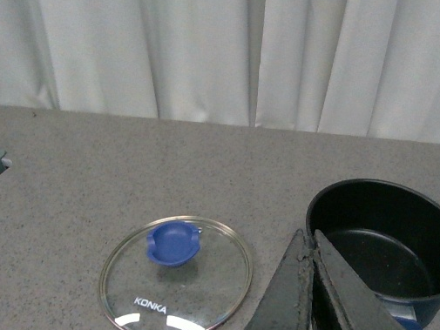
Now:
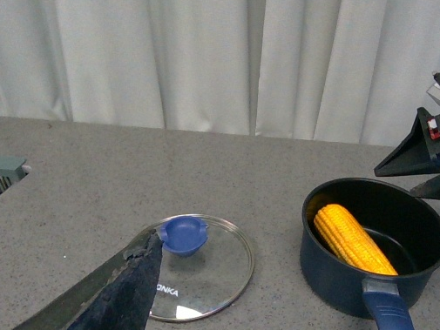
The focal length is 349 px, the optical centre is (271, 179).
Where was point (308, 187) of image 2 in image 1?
[312, 185]
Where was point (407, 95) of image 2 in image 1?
[420, 85]
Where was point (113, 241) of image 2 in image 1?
[97, 246]
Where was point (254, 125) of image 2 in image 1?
[254, 116]
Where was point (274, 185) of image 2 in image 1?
[275, 182]
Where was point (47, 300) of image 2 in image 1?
[19, 316]
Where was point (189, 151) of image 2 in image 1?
[184, 143]
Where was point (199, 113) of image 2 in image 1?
[195, 102]
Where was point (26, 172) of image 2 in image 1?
[6, 166]
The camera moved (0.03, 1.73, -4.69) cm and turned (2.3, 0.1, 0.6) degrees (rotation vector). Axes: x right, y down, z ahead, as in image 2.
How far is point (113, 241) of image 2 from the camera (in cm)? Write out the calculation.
Same point in image 1: (97, 246)
Lens distortion: small
With the camera's turn undone = (97, 246) rotated by (-2.3, -0.1, -0.6) degrees = (96, 263)
Disparity in y = 263 − 241 = 22 px
Pixels from centre = 263 − 179 = 84 px
Depth = (focal length × move down − pixels from centre × move ahead) ÷ disparity = (349 × 1.73 − 84 × (-4.69)) ÷ 22 = (603.77 − (-393.96)) ÷ 22 = 997.73 ÷ 22 = 45.4 cm
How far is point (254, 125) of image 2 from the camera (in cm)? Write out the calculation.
Same point in image 1: (254, 116)
Lens distortion: small
With the camera's turn undone = (254, 116) rotated by (-2.3, -0.1, -0.6) degrees = (253, 131)
Disparity in y = 131 − 125 = 6 px, too small to triangulate
Estimated depth ≈ 73.6 cm
